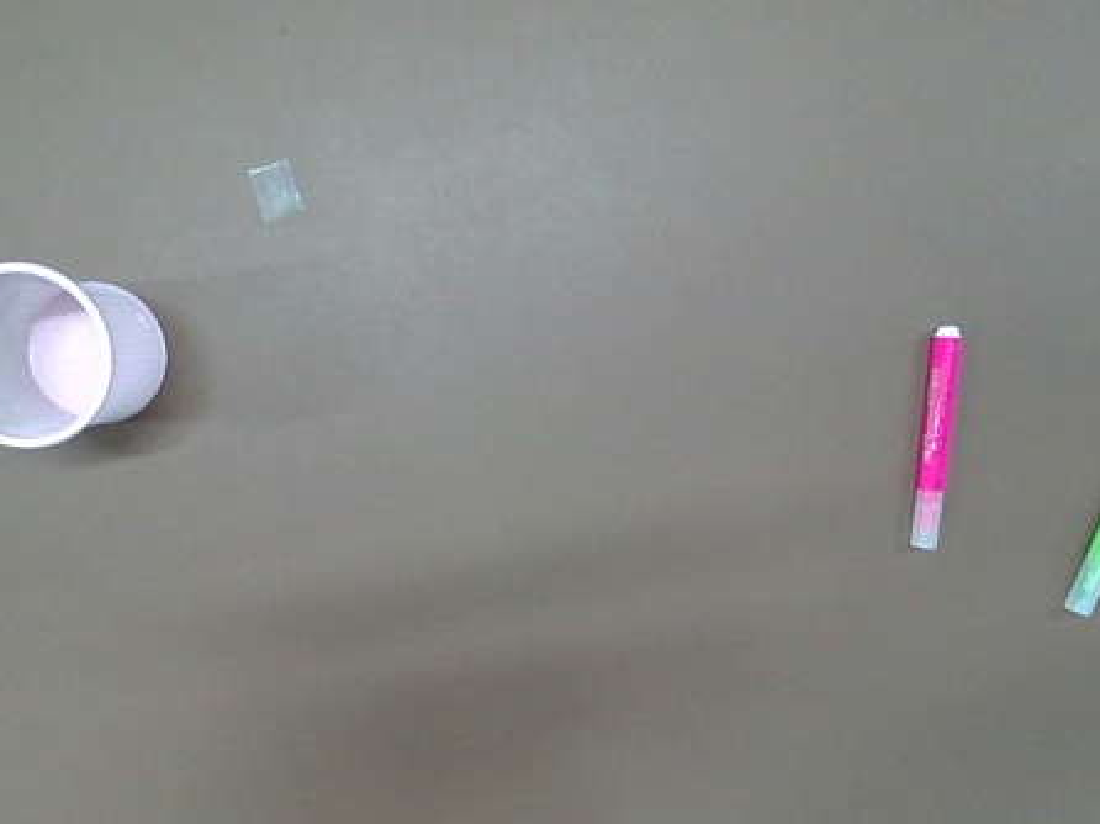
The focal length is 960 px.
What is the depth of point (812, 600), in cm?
58.9
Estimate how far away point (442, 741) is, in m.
0.602
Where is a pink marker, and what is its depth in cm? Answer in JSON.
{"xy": [935, 440], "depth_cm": 56.4}
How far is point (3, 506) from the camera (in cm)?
57.6
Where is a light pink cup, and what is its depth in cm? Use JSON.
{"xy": [40, 354], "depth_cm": 55.0}
